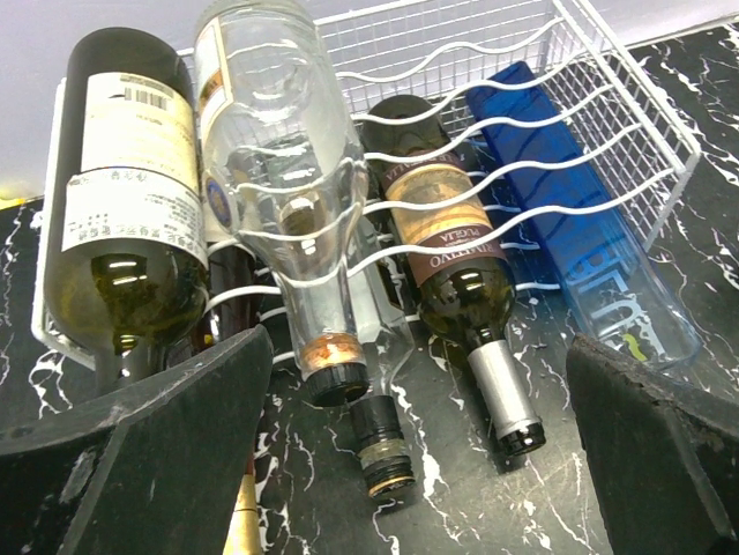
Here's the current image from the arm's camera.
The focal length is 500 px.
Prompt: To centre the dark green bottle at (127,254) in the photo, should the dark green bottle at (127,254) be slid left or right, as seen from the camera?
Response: Right.

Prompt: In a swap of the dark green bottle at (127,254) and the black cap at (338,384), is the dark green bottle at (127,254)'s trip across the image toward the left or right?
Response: Right.

